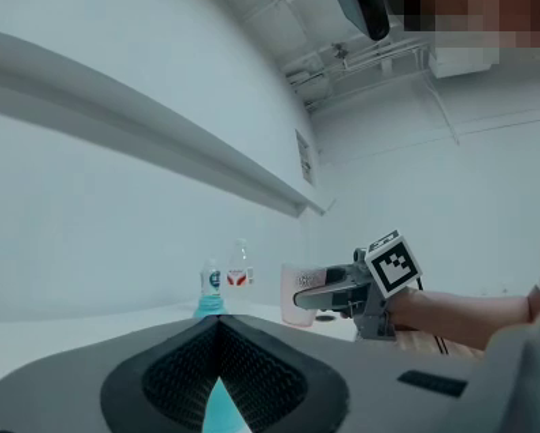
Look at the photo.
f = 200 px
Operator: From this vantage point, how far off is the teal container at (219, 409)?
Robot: 14.8cm
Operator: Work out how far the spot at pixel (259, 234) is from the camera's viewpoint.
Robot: 138.2cm
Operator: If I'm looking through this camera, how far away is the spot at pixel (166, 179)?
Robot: 77.3cm
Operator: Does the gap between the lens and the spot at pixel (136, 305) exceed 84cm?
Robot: No
